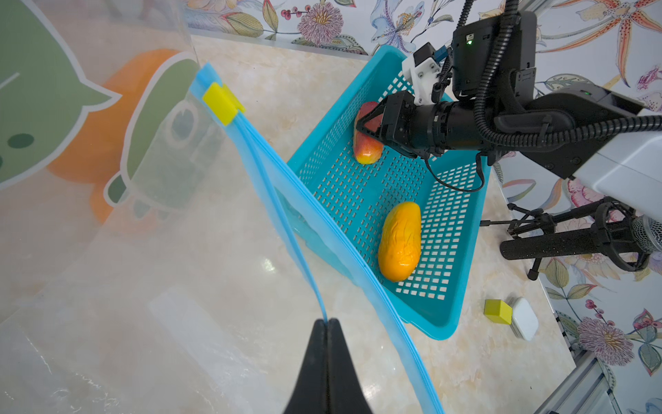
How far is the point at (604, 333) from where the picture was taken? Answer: Approx. 52.8 centimeters.
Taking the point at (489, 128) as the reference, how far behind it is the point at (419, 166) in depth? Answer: Approx. 24.7 centimeters.
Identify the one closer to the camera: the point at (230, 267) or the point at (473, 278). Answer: The point at (230, 267).
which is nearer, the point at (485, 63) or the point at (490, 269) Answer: The point at (485, 63).
